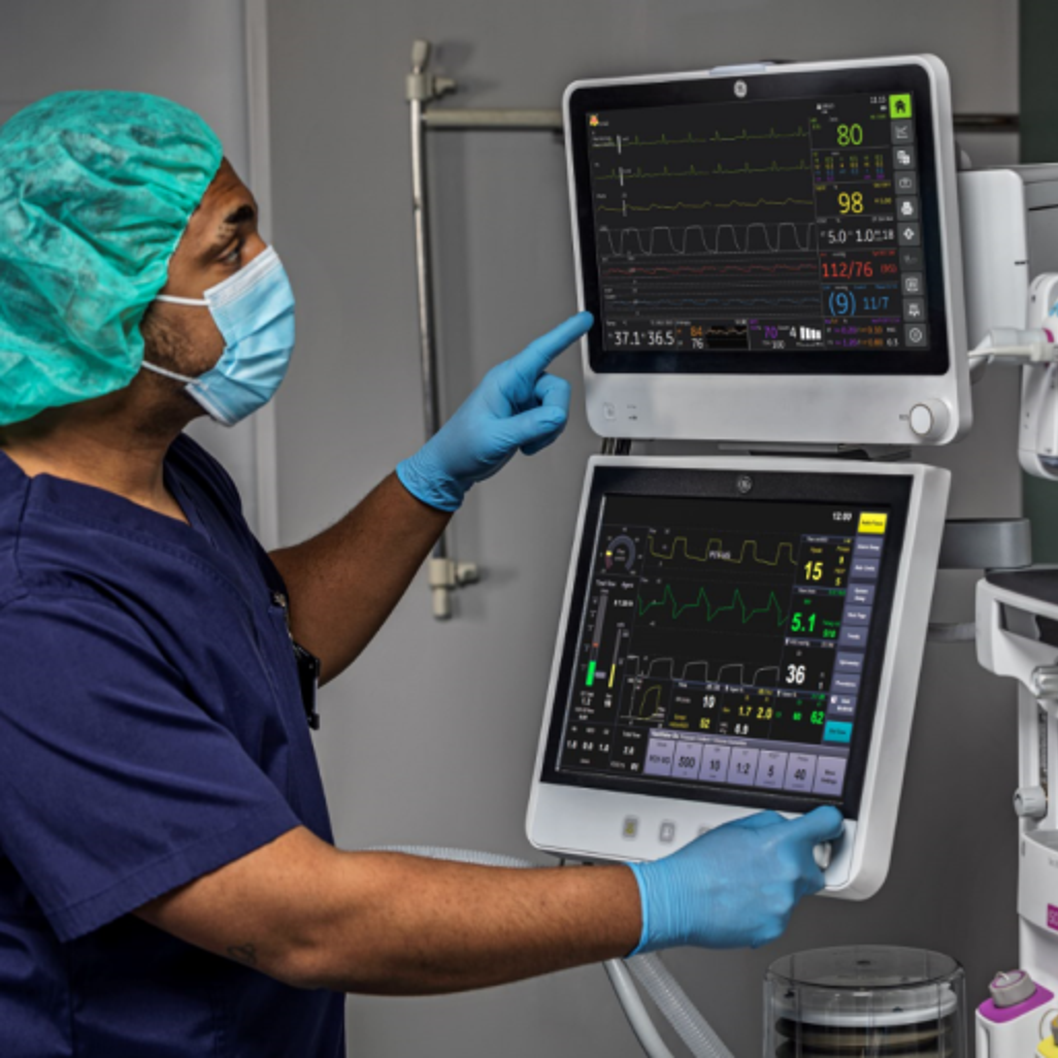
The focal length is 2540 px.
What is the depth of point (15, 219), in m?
2.00
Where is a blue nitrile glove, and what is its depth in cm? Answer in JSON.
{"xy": [735, 883], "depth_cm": 207.2}
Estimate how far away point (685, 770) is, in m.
2.27
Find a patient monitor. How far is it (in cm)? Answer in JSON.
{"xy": [739, 652], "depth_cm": 227.9}
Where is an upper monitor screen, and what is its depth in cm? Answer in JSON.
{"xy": [764, 229], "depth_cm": 228.5}
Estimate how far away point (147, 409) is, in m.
2.07
